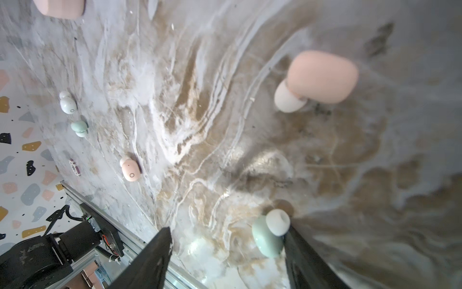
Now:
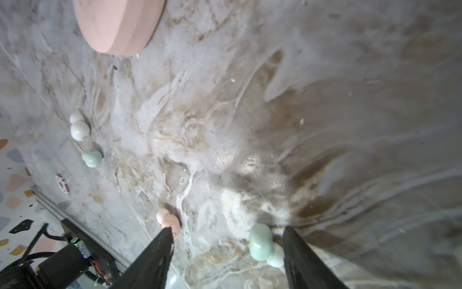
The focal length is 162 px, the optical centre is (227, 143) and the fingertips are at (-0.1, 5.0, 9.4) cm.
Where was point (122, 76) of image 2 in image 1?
[80, 44]
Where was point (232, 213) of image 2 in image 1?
[163, 140]
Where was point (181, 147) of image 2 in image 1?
[122, 90]
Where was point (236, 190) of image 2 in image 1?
[159, 115]
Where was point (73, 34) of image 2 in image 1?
[50, 22]
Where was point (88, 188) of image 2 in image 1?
[88, 163]
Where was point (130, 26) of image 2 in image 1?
out of view
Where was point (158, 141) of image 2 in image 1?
[110, 92]
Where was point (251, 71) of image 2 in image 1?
out of view
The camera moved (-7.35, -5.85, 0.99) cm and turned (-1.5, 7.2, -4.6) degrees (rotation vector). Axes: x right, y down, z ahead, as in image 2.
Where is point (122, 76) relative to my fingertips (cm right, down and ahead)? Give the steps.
In image 1: (80, 44)
Lens distortion: small
Corrected for the turn = (80, 44) rotated by (1.5, -7.2, 4.6) degrees = (45, 10)
Disparity in x = 45 - 122 = -77 px
Pixels from centre = 45 - 227 = -182 px
Depth = (focal length · move right - pixels from centre · move ahead) / disparity = (162 · (-7.35) - (-182) · 0.99) / (-77) = (-1190.7 - (-180.18)) / (-77) = -1010.52 / (-77) = 13.1 cm
Right of the camera ≈ -8.5 cm
Down from the camera ≈ -5.0 cm
Offset = (right, down, depth) - fingertips = (-8.5, -5.0, 13.1) - (-0.1, 5.0, 9.4) = (-8.4, -10.0, 3.7) cm
Would closing now pinch that exact spot? no
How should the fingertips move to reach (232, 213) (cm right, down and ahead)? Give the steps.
In image 1: (163, 140)
Lens distortion: small
Corrected for the turn = (163, 140) rotated by (1.5, -7.2, 4.6) degrees = (139, 129)
Disparity in x = 139 - 232 = -93 px
Pixels from centre = 139 - 227 = -88 px
Depth = (focal length · move right - pixels from centre · move ahead) / disparity = (162 · (-7.35) - (-88) · 0.99) / (-93) = (-1190.7 - (-87.12)) / (-93) = -1103.58 / (-93) = 11.9 cm
Right of the camera ≈ 0.3 cm
Down from the camera ≈ 4.8 cm
Offset = (right, down, depth) - fingertips = (0.3, 4.8, 11.9) - (-0.1, 5.0, 9.4) = (0.4, -0.2, 2.5) cm
Would closing now pinch that exact spot? no
